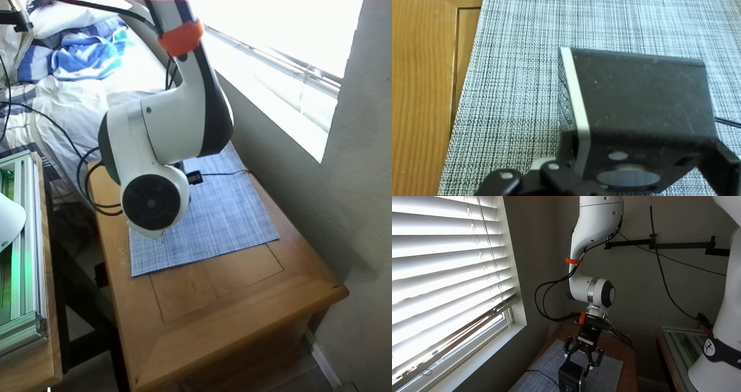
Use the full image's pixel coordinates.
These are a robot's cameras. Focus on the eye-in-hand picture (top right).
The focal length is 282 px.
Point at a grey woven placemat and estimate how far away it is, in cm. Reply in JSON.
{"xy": [516, 66], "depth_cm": 26.6}
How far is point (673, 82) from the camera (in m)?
0.153
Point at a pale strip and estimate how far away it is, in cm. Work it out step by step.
Location: (577, 97)
Edges: (570, 48), (584, 168)
Size in pixels = sqrt((584 - 570)**2 + (168 - 48)**2) = 121 px
Real size ~ 6.6 cm
Distance from the camera = focal length * real size / size in pixels = 282 * 6.6 / 121 = 15.4 cm
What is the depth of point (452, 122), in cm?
23.2
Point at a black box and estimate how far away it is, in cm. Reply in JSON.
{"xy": [643, 104], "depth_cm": 14.4}
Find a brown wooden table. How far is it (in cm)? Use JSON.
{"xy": [412, 104], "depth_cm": 23.5}
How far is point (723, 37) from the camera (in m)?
0.317
